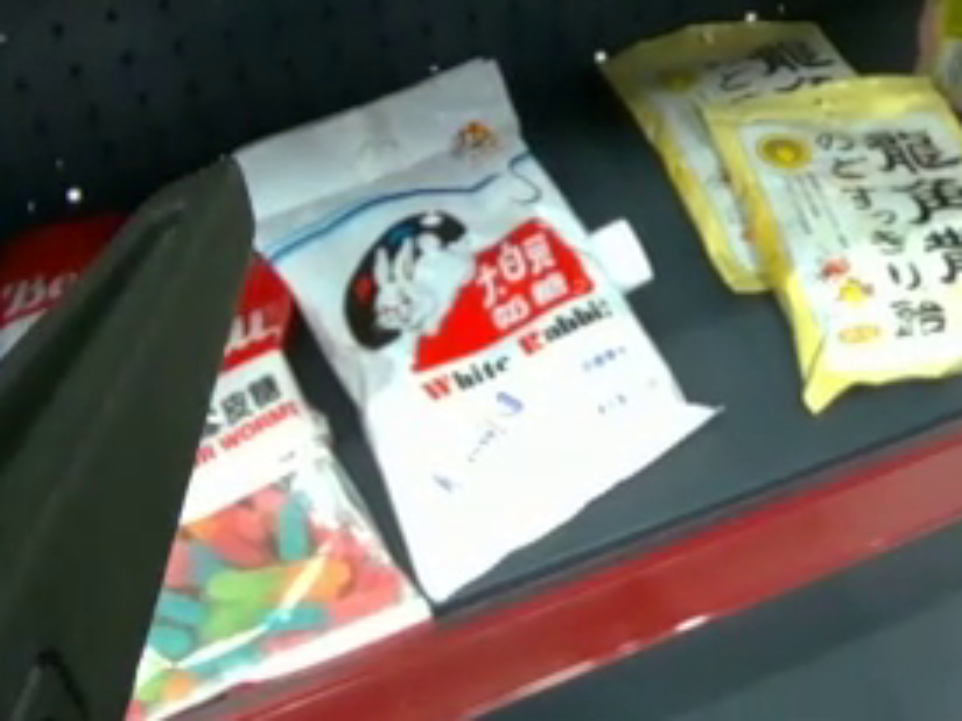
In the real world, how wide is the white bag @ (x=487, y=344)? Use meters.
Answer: Something like 0.124 meters.
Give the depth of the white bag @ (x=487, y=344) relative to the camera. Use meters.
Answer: Maybe 0.482 meters.
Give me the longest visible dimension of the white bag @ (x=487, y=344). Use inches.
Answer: 8.3 inches end to end.
